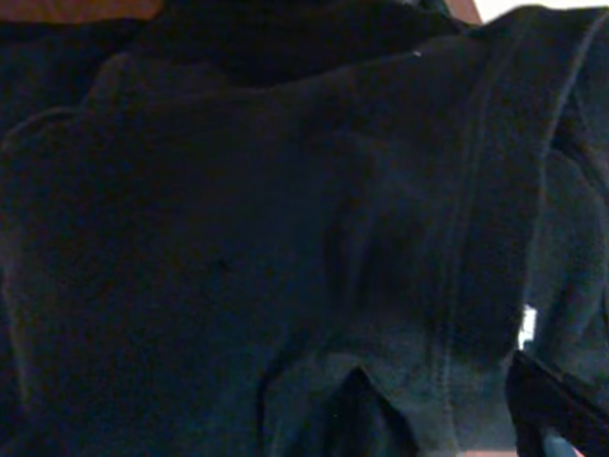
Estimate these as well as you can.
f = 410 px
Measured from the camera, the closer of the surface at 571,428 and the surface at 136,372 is the surface at 571,428.
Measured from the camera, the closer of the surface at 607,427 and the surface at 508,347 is the surface at 607,427.
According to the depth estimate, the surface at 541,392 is 0.08 m from the camera.
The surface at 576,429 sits 0.07 m from the camera.
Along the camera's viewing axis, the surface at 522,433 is 0.09 m out.
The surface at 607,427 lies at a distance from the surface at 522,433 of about 0.03 m.
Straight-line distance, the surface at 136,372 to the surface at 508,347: 0.08 m.
